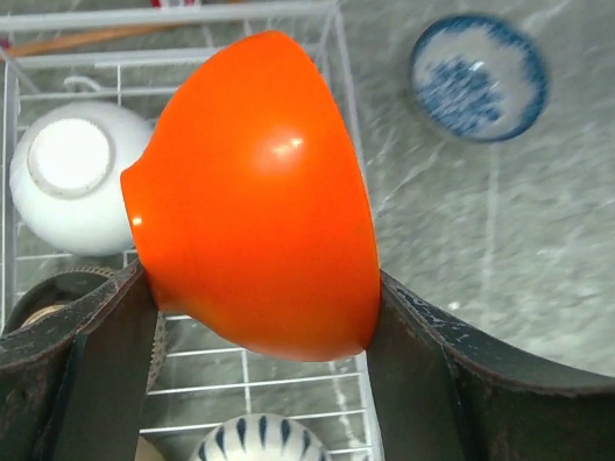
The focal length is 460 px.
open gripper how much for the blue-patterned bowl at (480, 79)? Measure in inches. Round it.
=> 4 inches
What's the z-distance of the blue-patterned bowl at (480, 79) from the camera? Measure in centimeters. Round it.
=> 42 centimeters
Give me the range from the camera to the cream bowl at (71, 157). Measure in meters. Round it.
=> 0.29 meters
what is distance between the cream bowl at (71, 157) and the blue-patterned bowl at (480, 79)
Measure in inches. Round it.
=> 14 inches
